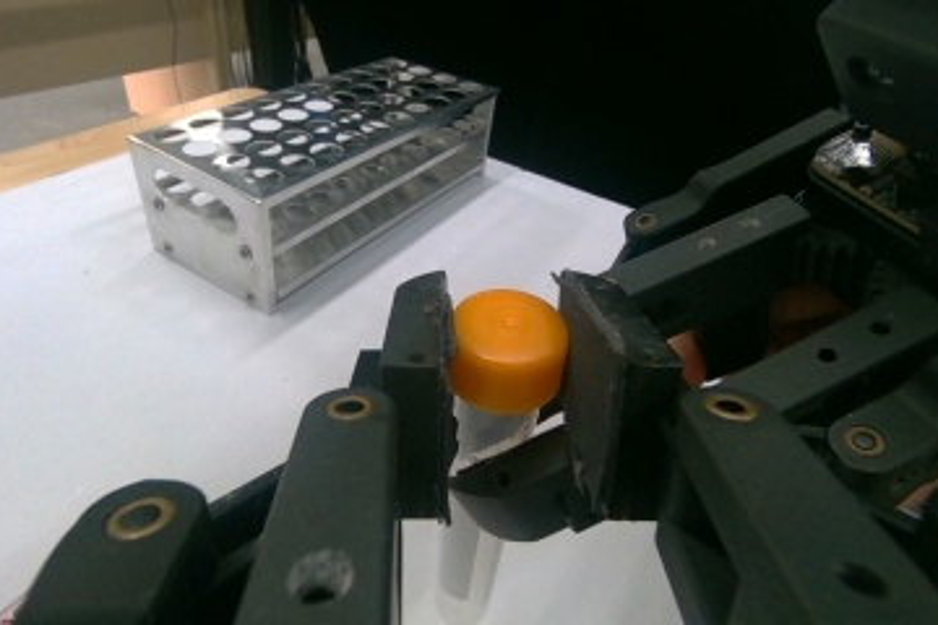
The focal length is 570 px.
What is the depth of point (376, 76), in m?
0.426
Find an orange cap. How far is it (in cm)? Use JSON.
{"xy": [511, 332], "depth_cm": 9.7}
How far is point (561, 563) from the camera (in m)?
0.221
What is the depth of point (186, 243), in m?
0.328
